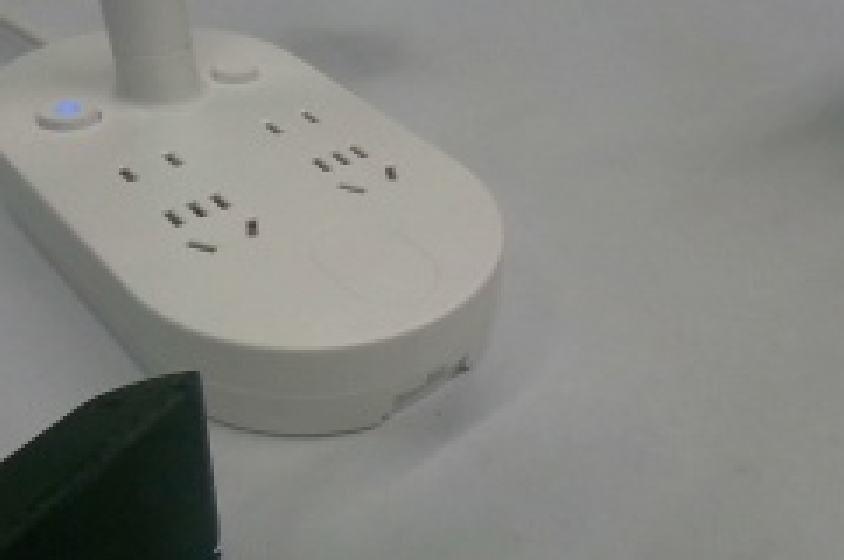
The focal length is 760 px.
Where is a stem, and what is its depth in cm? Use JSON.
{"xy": [141, 8], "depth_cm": 20.8}
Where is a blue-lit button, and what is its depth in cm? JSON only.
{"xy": [61, 106], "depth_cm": 21.7}
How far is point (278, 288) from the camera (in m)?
0.17
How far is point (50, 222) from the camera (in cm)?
19.5
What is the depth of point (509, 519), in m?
0.17
